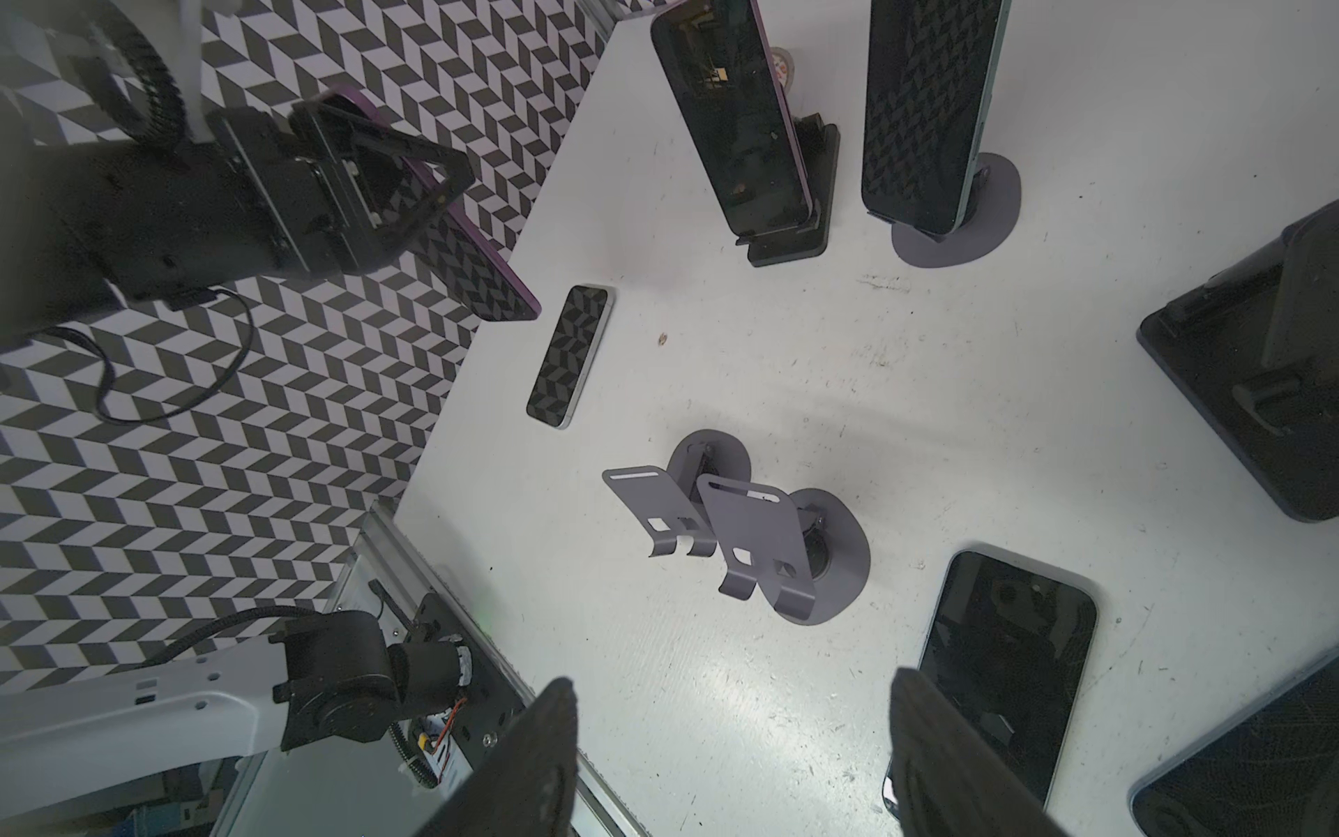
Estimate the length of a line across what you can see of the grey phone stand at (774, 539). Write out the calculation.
Real size ≈ 16.1 cm
Opposite edges: (638, 467), (862, 586)
Size in pixels = √((862 - 638)² + (586 - 467)²) = 254 px
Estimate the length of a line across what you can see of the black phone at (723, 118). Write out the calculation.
Real size ≈ 6.7 cm
Opposite edges: (689, 129), (785, 99)
Size in pixels = √((785 - 689)² + (129 - 99)²) = 101 px
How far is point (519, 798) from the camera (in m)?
0.066
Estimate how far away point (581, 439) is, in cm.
46.5
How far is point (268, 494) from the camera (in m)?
0.563
